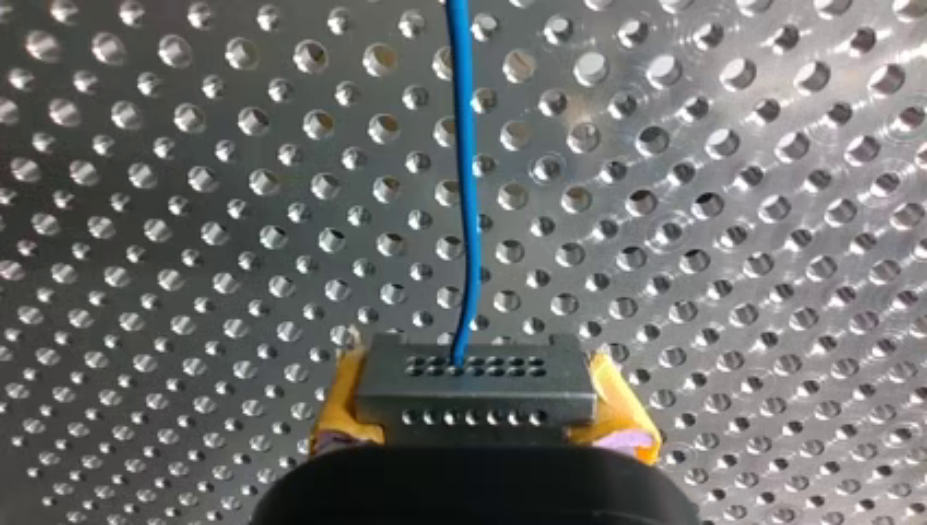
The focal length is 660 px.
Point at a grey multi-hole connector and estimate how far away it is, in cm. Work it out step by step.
Position in the image: (510, 399)
Endpoints: (357, 390), (593, 390)
Size in the image = 593 - 357 = 236 px
Real size: about 4.1 cm
Distance = focal length * real size / size in the image = 660 * 4.1 / 236 = 11.5 cm
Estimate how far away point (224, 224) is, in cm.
22.2
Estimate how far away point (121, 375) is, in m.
0.265
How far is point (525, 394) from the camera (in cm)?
11.3
